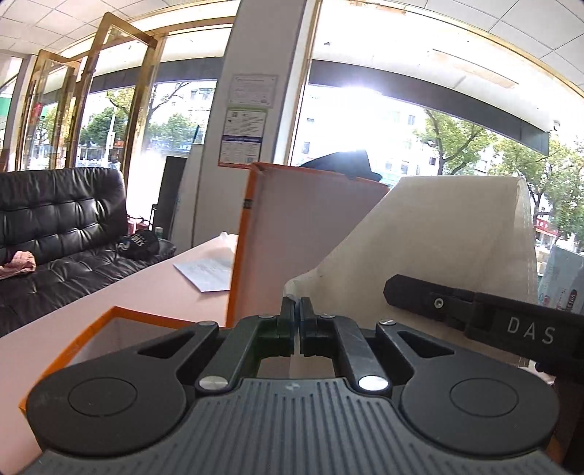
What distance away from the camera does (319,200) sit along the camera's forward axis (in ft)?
1.246

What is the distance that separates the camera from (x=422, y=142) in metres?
3.393

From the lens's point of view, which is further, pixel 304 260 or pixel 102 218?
pixel 102 218

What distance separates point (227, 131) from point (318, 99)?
93.72 inches

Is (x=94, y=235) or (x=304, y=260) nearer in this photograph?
(x=304, y=260)

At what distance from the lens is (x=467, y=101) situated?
2.834m

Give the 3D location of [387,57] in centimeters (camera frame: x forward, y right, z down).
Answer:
(271.5, 118.3, -226.8)

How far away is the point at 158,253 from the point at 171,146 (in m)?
1.250

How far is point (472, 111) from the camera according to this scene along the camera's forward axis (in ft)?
9.335

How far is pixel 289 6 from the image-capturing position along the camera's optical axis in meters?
1.391

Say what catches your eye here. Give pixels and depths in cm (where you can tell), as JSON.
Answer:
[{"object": "black leather sofa", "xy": [62, 234], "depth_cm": 126.6}, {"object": "white woven cloth", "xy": [438, 234]}, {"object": "orange-edged open box", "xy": [91, 340], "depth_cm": 22.1}]

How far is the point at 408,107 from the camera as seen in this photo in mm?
3293

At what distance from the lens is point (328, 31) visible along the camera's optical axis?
2.438m

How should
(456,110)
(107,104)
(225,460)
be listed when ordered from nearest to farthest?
1. (225,460)
2. (107,104)
3. (456,110)

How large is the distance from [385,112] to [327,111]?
0.833m

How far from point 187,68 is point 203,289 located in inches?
138.68

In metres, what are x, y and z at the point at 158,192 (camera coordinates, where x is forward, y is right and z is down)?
(2.369, -1.291, -0.447)

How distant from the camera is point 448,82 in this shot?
2.726 meters
